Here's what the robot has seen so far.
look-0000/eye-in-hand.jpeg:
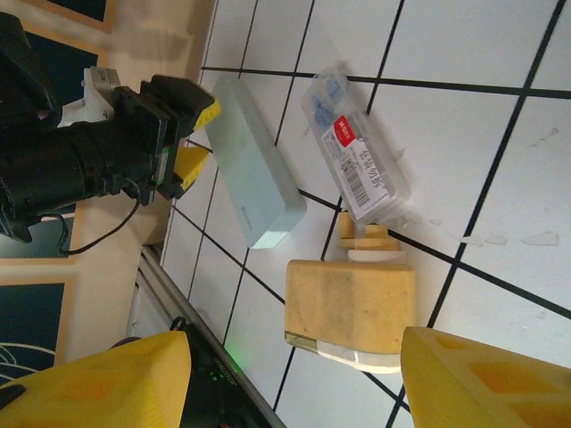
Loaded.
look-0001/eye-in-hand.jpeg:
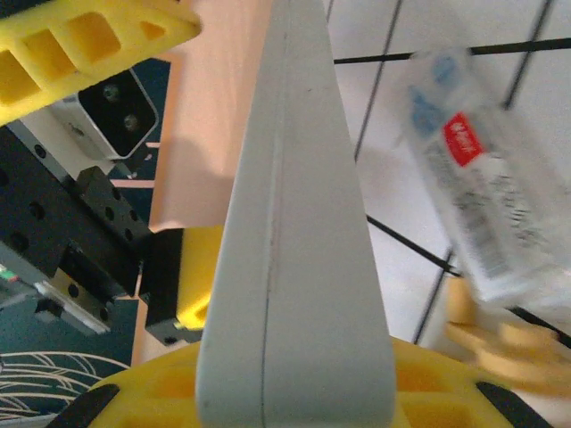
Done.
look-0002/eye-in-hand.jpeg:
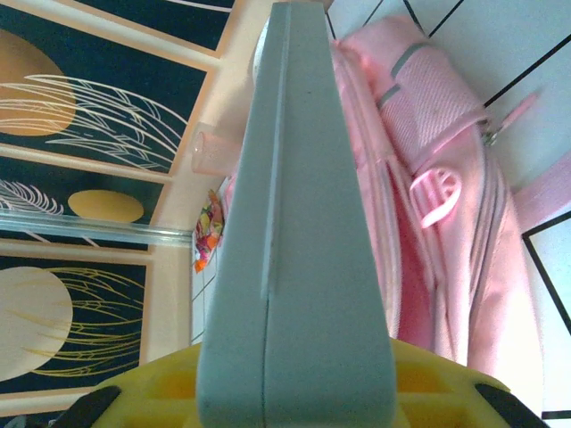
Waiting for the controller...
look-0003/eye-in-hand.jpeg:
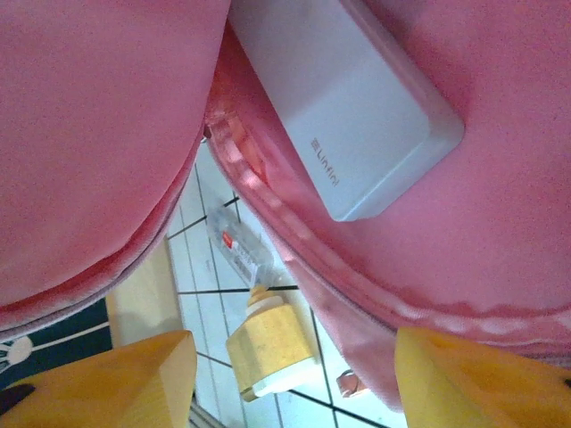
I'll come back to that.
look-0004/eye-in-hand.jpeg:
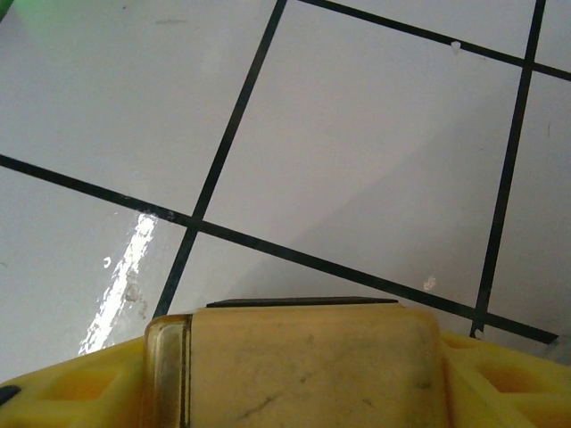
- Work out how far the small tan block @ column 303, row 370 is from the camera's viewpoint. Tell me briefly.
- 64 millimeters from the camera.
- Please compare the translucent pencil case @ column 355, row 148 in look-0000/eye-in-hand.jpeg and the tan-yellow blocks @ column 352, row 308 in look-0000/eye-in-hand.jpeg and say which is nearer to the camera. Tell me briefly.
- That would be the tan-yellow blocks.
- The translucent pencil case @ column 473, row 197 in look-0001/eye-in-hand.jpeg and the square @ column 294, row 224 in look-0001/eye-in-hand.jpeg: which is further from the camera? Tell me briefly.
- That's the translucent pencil case.
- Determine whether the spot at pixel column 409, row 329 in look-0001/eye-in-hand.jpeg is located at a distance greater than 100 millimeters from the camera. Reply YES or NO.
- YES
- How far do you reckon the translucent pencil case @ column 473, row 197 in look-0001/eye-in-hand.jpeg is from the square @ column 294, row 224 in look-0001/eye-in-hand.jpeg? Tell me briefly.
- It's about 102 millimeters.
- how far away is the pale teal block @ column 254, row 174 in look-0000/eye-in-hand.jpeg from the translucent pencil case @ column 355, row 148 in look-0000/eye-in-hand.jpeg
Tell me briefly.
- roughly 111 millimeters
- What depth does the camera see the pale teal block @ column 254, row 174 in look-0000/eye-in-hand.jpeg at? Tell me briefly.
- That's 327 millimeters.
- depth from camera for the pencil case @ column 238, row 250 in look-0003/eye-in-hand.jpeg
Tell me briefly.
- I'd estimate 359 millimeters.
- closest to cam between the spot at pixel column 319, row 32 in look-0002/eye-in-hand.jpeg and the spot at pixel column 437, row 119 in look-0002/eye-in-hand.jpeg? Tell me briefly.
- Closer: the spot at pixel column 319, row 32 in look-0002/eye-in-hand.jpeg
